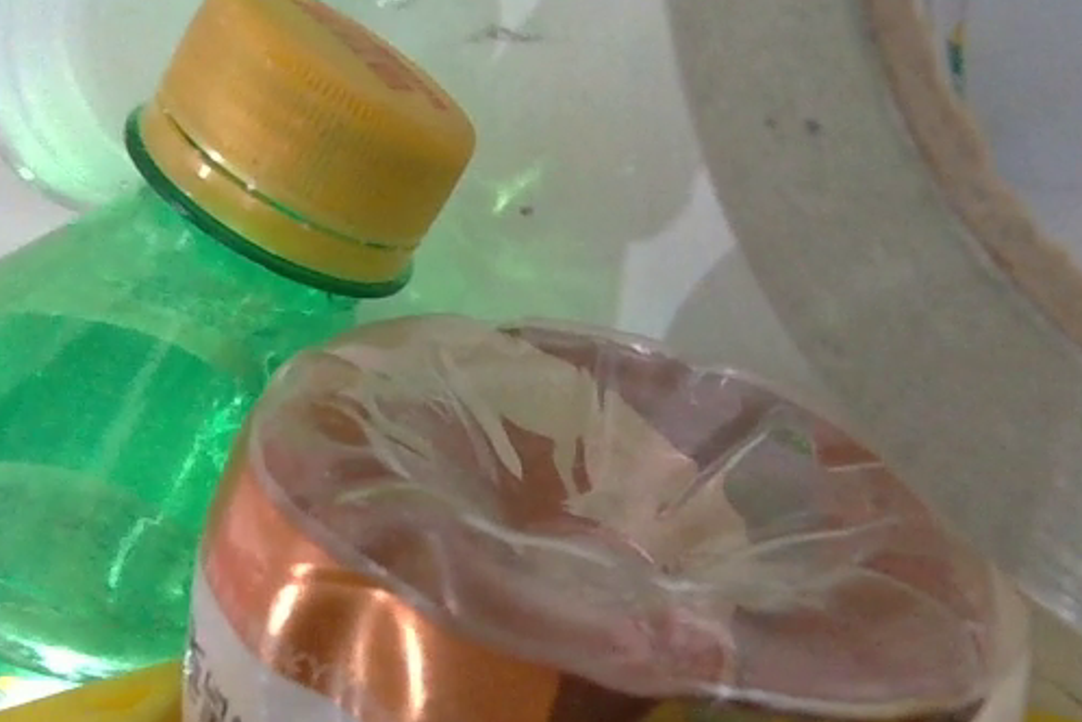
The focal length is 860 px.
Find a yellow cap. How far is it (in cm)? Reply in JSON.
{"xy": [307, 129], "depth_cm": 7.4}
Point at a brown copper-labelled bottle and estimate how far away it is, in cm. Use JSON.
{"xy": [605, 523], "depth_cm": 6.3}
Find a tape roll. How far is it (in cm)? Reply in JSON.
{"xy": [865, 216], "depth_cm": 4.6}
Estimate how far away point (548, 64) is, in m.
0.109
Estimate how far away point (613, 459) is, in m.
0.070
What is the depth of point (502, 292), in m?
0.114
